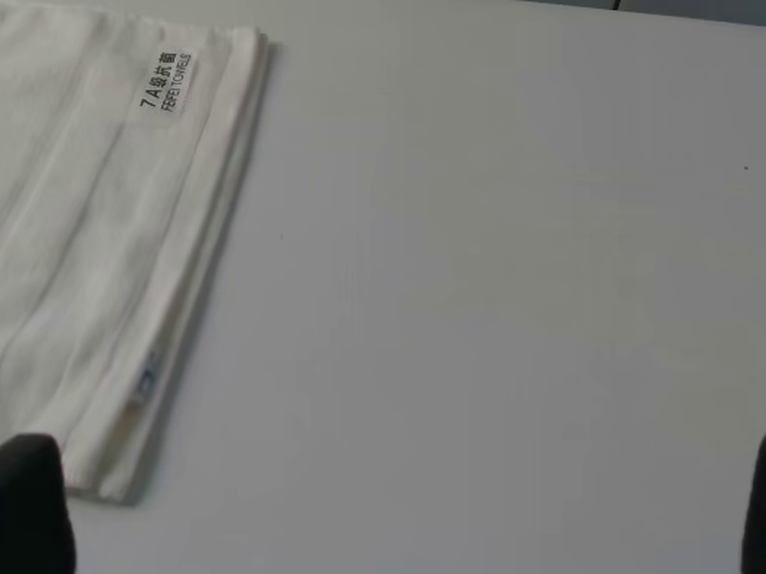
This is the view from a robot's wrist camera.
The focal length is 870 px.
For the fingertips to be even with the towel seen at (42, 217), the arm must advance 35.2 centimetres.
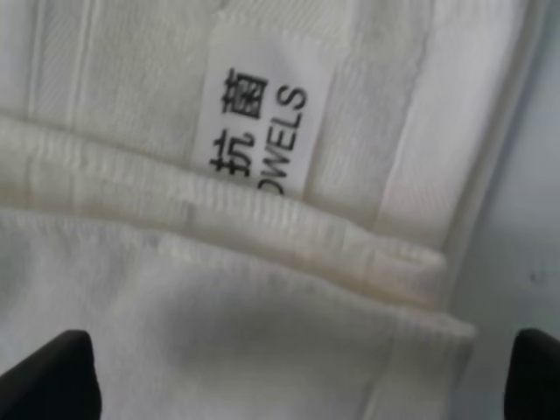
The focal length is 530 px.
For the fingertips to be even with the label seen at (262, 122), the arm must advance 2.8 centimetres.
